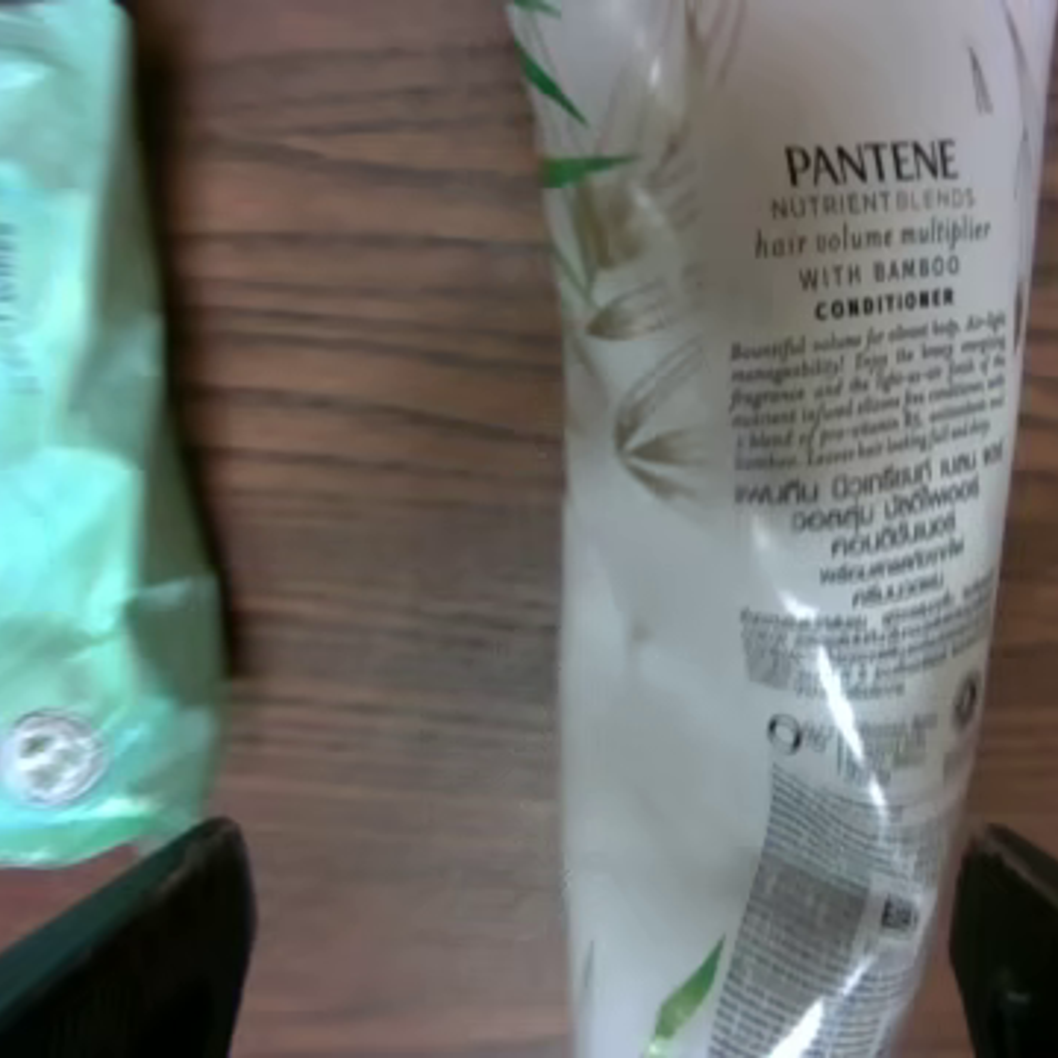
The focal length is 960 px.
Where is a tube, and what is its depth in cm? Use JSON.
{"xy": [789, 142], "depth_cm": 9.4}
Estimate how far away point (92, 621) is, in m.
0.132
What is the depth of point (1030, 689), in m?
0.157
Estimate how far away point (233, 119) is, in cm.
13.0
